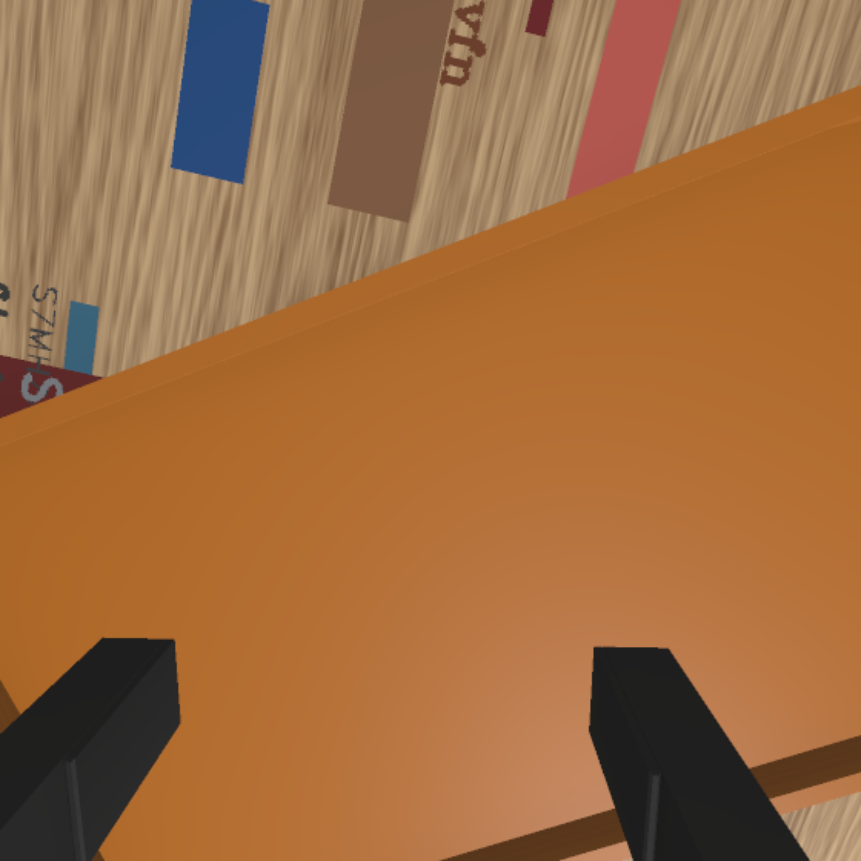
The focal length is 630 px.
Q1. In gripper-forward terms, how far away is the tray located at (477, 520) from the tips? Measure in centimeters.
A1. That'd be 4.6cm.

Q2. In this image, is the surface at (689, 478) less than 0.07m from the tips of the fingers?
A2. No

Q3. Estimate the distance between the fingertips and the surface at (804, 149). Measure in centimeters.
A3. Distance is 16.1cm.

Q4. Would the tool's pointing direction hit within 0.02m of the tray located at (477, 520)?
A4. No

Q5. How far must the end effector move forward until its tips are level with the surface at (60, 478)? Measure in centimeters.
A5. Estimated 4.5cm.

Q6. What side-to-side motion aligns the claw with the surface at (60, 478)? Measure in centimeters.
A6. 9.4cm left, approximately.

